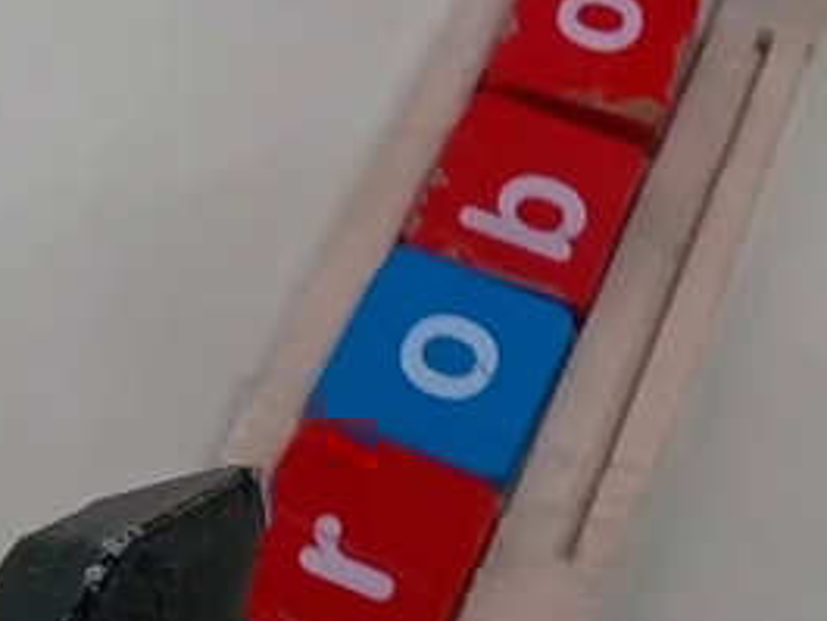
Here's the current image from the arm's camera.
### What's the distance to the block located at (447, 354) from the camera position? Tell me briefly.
Along the camera's viewing axis, the block located at (447, 354) is 7.1 in out.

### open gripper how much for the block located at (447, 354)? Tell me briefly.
The block located at (447, 354) measures 1.2 in across.

